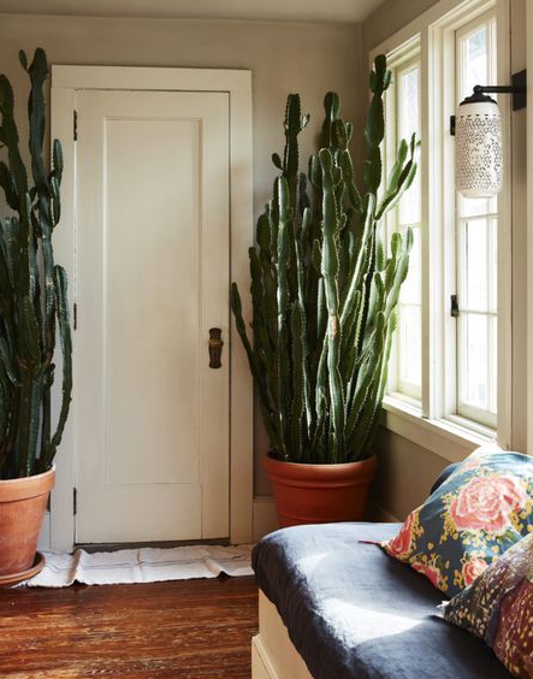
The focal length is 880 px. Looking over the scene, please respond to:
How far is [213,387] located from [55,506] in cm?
96

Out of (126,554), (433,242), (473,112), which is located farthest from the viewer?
(126,554)

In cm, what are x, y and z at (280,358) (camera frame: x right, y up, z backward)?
(6, -8, -389)

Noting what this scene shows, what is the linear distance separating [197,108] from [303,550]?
2605mm

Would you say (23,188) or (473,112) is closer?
(473,112)

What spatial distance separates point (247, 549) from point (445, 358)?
1.50 meters

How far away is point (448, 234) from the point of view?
3448 mm

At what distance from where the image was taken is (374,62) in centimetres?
395

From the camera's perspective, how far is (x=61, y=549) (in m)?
4.27

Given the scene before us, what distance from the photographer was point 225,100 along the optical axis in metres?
4.32

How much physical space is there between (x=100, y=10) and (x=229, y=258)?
4.30ft

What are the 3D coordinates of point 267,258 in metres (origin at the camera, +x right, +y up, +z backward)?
(0.01, 0.38, -4.06)

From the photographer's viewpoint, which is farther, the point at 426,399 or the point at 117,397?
the point at 117,397

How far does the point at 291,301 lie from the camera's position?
3982 mm

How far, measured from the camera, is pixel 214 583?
12.7ft

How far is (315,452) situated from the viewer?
3939mm

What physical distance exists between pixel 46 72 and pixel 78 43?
1.28 ft

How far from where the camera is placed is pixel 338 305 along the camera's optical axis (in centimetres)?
382

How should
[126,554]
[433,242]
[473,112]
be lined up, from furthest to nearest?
[126,554] → [433,242] → [473,112]

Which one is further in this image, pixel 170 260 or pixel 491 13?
pixel 170 260

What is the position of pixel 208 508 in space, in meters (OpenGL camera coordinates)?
(-0.29, -0.85, -4.39)

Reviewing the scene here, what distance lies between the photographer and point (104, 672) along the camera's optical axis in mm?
2988

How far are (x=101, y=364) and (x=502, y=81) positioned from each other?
7.73ft
